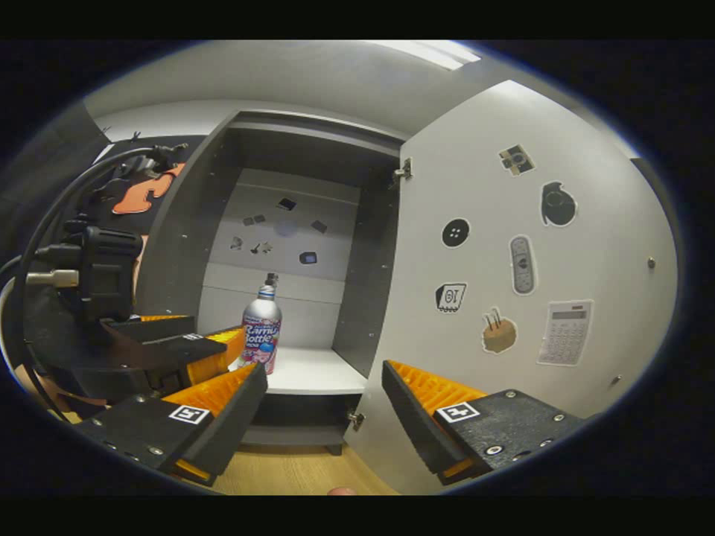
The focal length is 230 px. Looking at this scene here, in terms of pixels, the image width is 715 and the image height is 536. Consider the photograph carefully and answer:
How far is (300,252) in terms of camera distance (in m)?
0.63

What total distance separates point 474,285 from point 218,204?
572 millimetres

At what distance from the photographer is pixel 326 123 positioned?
1.279 ft

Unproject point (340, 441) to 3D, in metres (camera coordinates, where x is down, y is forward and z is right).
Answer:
(0.445, 0.361, -0.015)

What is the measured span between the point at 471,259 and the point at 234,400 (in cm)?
25.5

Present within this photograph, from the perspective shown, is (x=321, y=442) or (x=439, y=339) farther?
(x=321, y=442)

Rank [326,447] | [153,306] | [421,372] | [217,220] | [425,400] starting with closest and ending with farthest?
[425,400] < [421,372] < [153,306] < [326,447] < [217,220]

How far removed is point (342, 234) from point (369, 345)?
39.3cm

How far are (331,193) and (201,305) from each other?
54.5 centimetres

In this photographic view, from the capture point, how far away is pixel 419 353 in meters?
0.27

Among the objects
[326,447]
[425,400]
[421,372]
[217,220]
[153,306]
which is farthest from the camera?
[217,220]

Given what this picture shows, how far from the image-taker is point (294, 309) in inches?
23.82

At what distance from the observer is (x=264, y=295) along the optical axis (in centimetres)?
34.8

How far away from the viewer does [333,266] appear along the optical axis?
2.176 feet

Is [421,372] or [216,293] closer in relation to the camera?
[421,372]

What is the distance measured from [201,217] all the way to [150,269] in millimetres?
214

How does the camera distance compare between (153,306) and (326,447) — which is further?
(326,447)

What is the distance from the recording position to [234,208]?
1.827 ft

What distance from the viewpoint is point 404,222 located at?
14.97 inches

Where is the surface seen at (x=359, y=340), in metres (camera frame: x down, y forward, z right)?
(0.178, 0.471, 0.008)

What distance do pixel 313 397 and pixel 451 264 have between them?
60.1 centimetres

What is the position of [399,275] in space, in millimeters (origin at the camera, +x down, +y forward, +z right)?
(12, 366, 69)

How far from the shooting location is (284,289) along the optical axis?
23.60 inches
